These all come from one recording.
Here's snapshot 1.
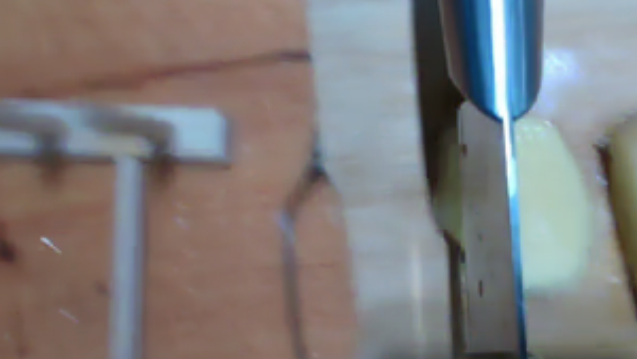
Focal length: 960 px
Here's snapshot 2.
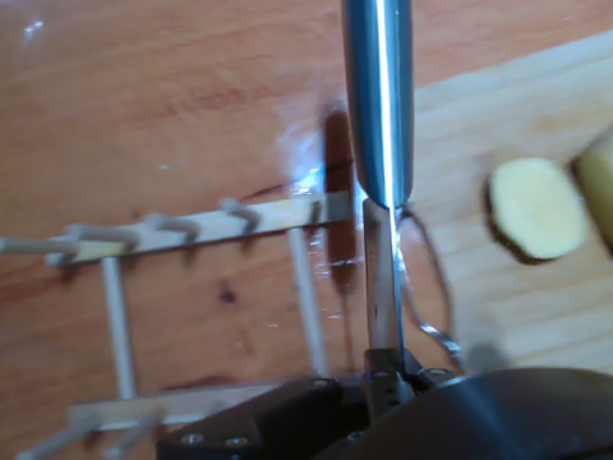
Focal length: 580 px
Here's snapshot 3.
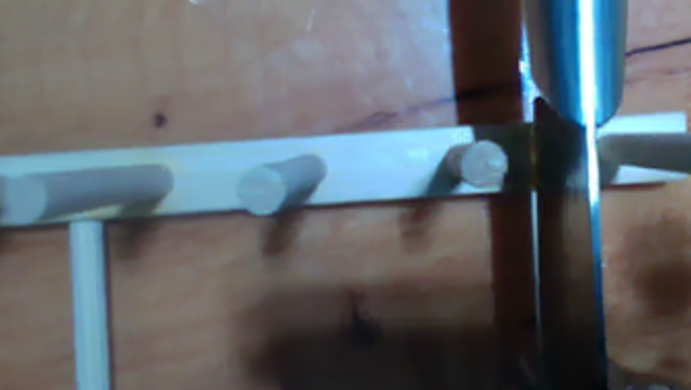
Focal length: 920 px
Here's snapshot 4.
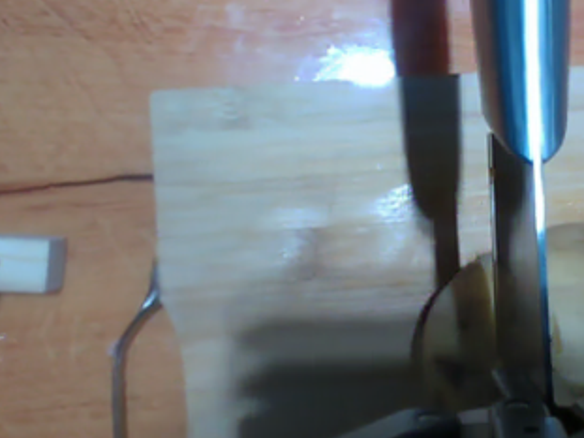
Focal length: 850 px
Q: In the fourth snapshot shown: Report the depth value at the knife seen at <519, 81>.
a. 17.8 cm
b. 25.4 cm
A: a. 17.8 cm
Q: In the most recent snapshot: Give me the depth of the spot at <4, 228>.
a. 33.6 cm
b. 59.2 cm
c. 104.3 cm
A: a. 33.6 cm
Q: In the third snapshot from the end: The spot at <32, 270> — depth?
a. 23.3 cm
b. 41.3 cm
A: b. 41.3 cm
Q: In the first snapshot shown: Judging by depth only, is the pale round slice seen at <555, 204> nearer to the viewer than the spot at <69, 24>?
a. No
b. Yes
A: b. Yes
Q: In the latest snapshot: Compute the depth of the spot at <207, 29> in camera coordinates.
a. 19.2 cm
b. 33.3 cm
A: b. 33.3 cm
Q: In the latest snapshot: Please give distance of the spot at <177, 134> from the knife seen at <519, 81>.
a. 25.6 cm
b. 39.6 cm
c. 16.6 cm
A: c. 16.6 cm
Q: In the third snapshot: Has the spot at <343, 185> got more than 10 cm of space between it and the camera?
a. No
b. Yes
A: b. Yes
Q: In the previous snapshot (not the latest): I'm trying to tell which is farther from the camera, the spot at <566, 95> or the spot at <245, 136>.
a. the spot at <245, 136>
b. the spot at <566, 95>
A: a. the spot at <245, 136>
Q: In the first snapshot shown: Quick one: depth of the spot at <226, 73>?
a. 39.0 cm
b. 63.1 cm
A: a. 39.0 cm
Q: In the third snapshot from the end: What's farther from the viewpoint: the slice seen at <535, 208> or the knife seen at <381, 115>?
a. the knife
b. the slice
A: b. the slice
